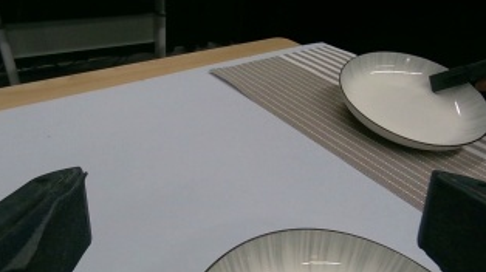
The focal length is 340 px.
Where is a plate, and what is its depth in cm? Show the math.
Position in the image: (435, 121)
Edge pixels: (343, 66), (481, 135)
Size in pixels = √((481 - 343)² + (135 - 66)²) = 154 px
Physical size ≈ 17.8 cm
Depth = focal length × physical size / size in pixels = 340 × 17.8 / 154 = 39.3 cm
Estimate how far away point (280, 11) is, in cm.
135.9
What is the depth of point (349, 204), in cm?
30.7
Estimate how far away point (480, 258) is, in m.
0.073
